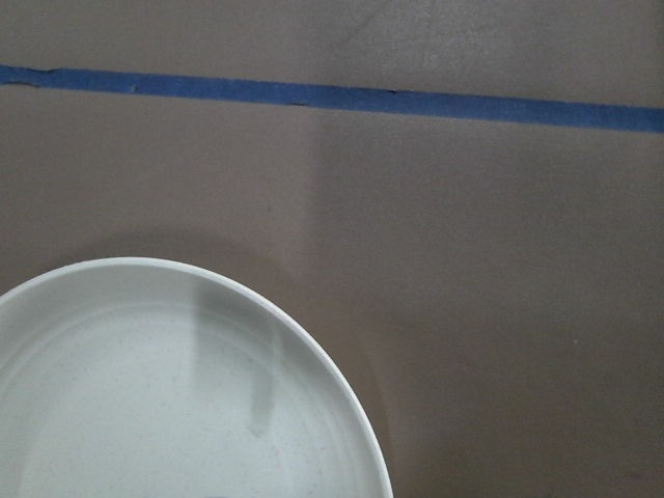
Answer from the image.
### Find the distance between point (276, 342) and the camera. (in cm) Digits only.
19.1

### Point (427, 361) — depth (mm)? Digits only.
194

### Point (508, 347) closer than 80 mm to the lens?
nope

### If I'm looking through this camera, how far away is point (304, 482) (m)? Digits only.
0.190

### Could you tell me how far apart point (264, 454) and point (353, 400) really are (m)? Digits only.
0.047

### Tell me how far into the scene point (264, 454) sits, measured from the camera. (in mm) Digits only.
194

